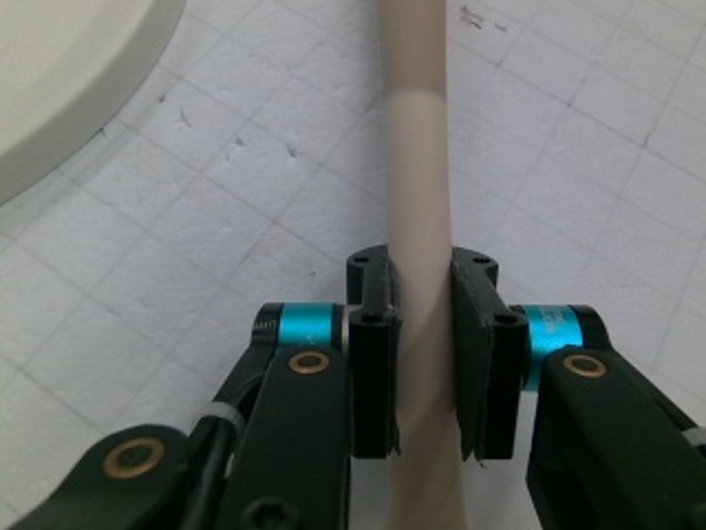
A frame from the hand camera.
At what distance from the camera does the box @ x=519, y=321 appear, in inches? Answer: I'd need a view that shows the box, and this one doesn't.
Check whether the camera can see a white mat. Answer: Yes.
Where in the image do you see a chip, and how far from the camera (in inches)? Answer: I'd need a view that shows the chip, and this one doesn't.
